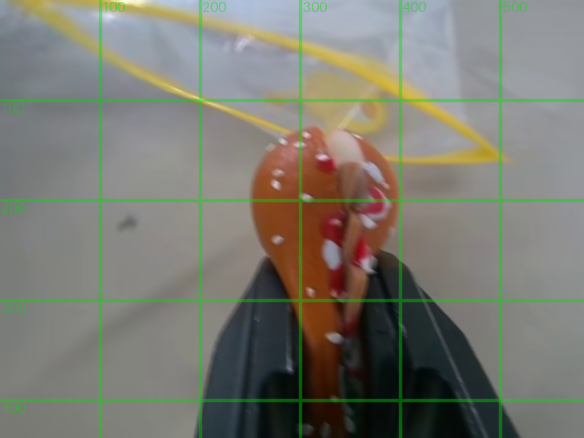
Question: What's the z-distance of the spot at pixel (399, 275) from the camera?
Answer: 3in

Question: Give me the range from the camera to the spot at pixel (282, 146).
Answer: 3in

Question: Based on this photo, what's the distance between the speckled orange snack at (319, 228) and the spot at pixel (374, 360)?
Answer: 1in

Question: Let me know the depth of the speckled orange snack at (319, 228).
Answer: 3in

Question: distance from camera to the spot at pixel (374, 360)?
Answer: 2in

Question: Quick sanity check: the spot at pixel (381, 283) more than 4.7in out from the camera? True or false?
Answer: false

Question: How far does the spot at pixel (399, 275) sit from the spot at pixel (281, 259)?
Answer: 1in

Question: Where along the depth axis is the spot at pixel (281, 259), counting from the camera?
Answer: 3in

